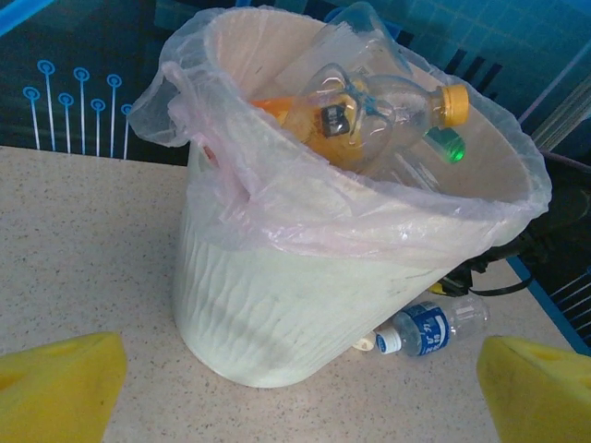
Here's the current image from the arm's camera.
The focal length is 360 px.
Cutting a taut straight cable from the camera to each object, which object, the blue-labelled bottle seen at 429,328 or the orange-capped bottle seen at 369,113, gets the shorter cable?
A. the blue-labelled bottle B. the orange-capped bottle
-> B
Would the blue-labelled bottle seen at 429,328 survive a crop that discards the left half of the image?
A. yes B. no
-> A
Poking the blue-labelled bottle seen at 429,328 so it moves toward the image's vertical centre line: left or right side?
A. right B. left
-> A
